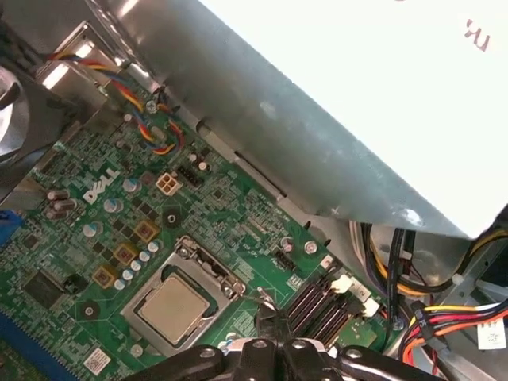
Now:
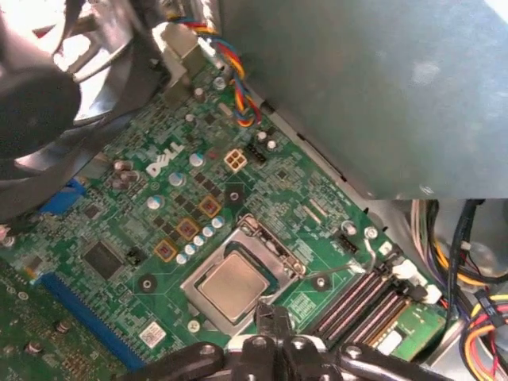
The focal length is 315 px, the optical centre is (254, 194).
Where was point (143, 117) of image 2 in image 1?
[78, 144]
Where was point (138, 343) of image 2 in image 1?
[83, 370]
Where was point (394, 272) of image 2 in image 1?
[331, 287]
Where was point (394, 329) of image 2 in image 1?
[334, 344]
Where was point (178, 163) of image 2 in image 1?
[114, 189]
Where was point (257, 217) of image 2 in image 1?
[195, 238]
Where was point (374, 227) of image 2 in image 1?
[314, 241]
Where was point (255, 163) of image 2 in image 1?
[191, 185]
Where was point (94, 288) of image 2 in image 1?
[36, 318]
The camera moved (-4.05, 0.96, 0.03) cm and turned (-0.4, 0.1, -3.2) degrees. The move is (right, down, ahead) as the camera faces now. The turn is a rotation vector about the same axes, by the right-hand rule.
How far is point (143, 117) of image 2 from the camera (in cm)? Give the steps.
Same point in image 1: (78, 144)
Lens distortion: small
With the camera's turn undone = (78, 144) rotated by (0.4, -0.1, 3.2) degrees = (80, 132)
Disparity in x = 80 - 143 = -63 px
Pixels from centre = 80 - 254 = -174 px
Depth = (focal length * move right - pixels from centre * move ahead) / disparity = (315 * (-4.05) - (-174) * 0.03) / (-63) = (-1275.75 - (-5.22)) / (-63) = -1270.53 / (-63) = 20.2 cm
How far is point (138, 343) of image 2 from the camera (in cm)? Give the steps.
Same point in image 1: (83, 370)
Lens distortion: small
With the camera's turn undone = (83, 370) rotated by (0.4, -0.1, 3.2) degrees = (73, 358)
Disparity in x = 73 - 138 = -65 px
Pixels from centre = 73 - 254 = -181 px
Depth = (focal length * move right - pixels from centre * move ahead) / disparity = (315 * (-4.05) - (-181) * 0.03) / (-65) = (-1275.75 - (-5.43)) / (-65) = -1270.32 / (-65) = 19.5 cm
